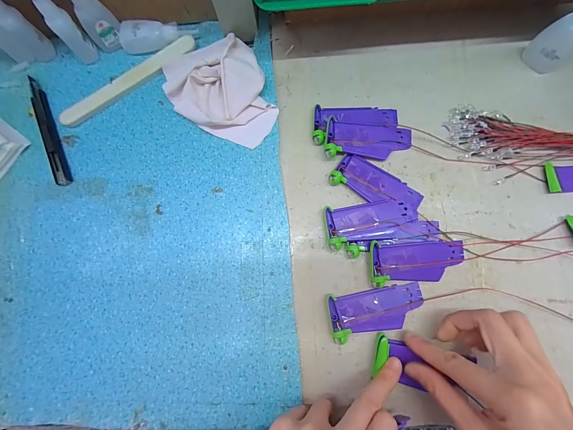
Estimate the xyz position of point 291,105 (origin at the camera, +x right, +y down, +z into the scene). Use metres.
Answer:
(0.006, -0.123, 0.292)

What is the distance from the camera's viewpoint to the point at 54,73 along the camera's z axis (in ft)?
1.030

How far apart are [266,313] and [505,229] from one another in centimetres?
24.8

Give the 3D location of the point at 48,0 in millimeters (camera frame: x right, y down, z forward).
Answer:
(-237, -213, 259)

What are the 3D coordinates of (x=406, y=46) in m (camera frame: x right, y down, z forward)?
(0.136, -0.191, 0.295)

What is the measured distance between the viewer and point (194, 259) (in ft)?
0.883

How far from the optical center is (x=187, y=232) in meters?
0.275

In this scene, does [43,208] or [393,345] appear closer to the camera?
[393,345]

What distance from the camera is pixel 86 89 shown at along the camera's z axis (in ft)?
1.014

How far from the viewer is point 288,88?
29.6 cm

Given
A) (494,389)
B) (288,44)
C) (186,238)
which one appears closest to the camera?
(494,389)

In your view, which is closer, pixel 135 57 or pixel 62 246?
pixel 62 246

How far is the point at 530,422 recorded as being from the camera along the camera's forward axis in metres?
0.154

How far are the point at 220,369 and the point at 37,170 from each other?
297mm

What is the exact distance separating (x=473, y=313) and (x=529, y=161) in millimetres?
171

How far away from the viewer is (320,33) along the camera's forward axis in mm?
310

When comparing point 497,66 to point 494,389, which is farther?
point 497,66

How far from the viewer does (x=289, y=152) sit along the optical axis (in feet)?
0.929

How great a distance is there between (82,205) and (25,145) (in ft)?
0.330

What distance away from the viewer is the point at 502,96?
0.914 feet

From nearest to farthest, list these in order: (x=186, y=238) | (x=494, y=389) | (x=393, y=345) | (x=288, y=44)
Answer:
(x=494, y=389), (x=393, y=345), (x=186, y=238), (x=288, y=44)

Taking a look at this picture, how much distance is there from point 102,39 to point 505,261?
49.1 centimetres

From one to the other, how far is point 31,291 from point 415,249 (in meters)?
0.393
